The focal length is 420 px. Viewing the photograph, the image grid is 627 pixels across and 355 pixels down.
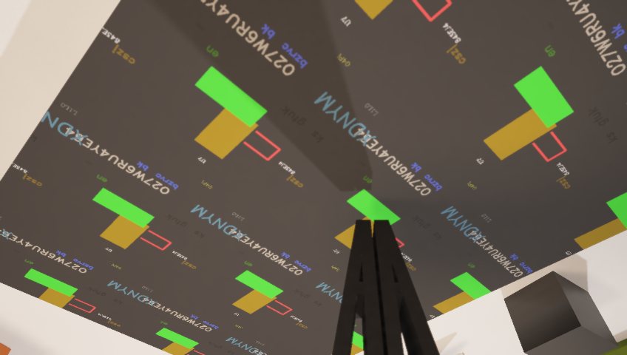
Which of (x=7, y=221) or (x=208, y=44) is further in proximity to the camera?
(x=7, y=221)

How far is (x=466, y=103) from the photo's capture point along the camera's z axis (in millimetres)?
105

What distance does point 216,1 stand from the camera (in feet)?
0.295

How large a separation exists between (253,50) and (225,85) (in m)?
0.012

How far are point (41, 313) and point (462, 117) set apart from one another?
20.9cm

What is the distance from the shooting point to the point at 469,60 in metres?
0.097

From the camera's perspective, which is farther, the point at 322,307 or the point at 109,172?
the point at 322,307

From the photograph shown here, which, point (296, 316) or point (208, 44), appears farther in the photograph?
point (296, 316)

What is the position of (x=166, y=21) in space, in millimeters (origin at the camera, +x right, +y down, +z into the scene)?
(-32, -34, 93)

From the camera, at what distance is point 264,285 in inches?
6.07

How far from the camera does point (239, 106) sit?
10.6cm

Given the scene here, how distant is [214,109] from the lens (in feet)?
0.351

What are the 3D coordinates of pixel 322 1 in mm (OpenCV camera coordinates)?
(2, -37, 90)

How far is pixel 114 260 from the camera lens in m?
0.146

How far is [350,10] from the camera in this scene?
91 mm

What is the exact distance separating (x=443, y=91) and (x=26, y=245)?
0.462 feet
